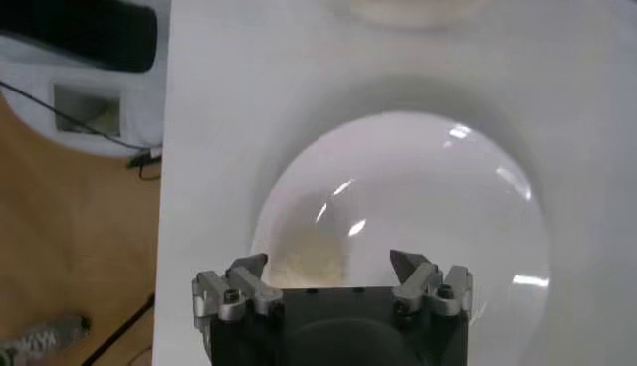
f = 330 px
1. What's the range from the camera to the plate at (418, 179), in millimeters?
359 mm, roughly.
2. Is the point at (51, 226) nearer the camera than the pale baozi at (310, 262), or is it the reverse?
I'd say the pale baozi at (310, 262).
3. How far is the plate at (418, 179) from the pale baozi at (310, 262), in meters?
Somewhere around 0.147 m.
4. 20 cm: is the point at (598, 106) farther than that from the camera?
Yes
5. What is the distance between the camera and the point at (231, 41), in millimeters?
About 356 mm.
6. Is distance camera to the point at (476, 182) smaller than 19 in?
Yes
